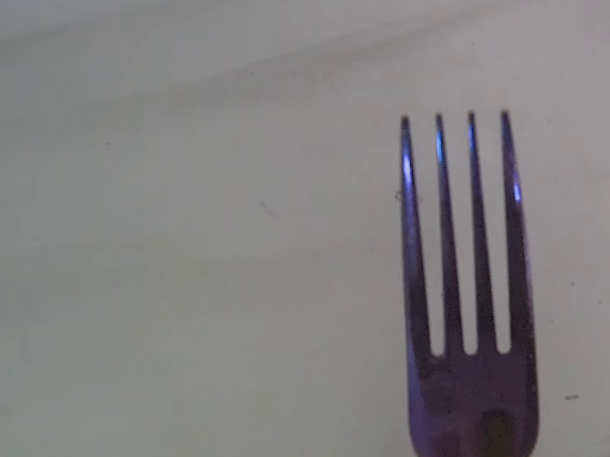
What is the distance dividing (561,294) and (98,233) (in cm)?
10.7

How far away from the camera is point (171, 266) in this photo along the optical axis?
0.439 feet

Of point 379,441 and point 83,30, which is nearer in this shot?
point 379,441

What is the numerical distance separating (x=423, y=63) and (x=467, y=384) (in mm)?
74

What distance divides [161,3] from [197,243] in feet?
0.178

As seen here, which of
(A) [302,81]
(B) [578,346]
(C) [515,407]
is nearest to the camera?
(C) [515,407]

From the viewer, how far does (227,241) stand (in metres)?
0.132

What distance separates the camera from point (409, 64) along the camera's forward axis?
131mm

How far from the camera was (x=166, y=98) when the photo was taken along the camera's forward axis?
0.460 ft

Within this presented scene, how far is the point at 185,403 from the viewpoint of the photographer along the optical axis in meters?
0.128

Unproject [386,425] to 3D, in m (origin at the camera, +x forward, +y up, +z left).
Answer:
(0.119, -0.042, -0.019)

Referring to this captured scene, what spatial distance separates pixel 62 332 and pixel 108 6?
7.1 centimetres

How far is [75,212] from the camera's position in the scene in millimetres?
139

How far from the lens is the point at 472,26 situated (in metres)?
0.130

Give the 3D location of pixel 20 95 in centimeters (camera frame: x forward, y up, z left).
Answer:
(14.6, 2.7, 6.1)

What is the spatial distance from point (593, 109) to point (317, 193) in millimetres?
69

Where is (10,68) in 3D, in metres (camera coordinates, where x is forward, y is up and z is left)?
(0.147, 0.033, 0.064)

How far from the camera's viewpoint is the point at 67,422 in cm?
13.2

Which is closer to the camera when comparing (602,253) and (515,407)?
(515,407)

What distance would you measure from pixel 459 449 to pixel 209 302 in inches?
2.63

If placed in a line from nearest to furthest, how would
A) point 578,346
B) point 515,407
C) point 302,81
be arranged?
point 515,407, point 578,346, point 302,81

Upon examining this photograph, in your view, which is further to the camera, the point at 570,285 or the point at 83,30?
the point at 83,30

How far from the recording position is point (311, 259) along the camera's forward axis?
12.8 cm
